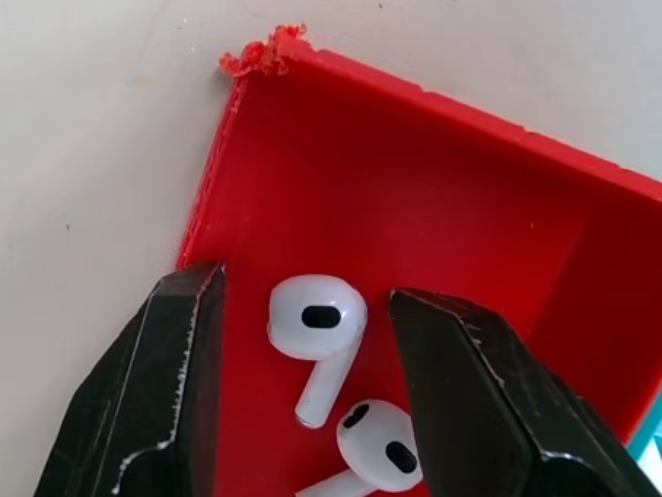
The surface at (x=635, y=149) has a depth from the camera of 11 cm.
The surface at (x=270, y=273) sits 10 cm from the camera.
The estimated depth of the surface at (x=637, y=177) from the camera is 8 cm.
